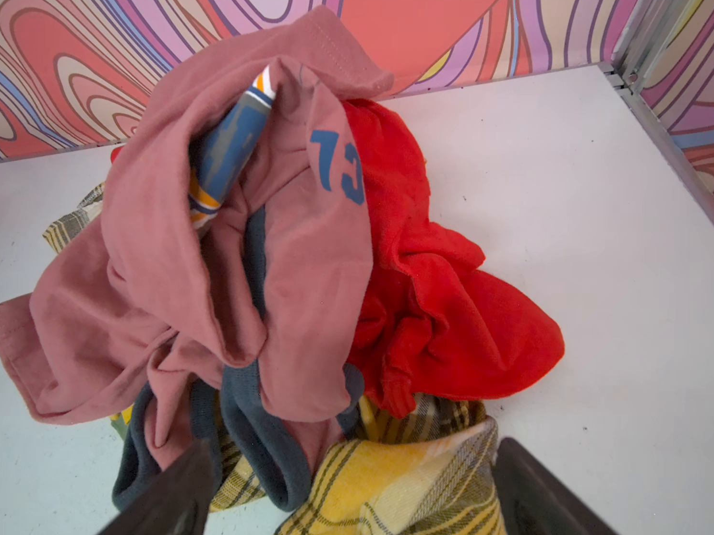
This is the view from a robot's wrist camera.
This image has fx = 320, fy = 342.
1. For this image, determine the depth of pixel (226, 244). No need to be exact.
Pixel (226, 244) sits about 0.17 meters away.
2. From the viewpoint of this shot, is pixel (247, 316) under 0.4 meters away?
yep
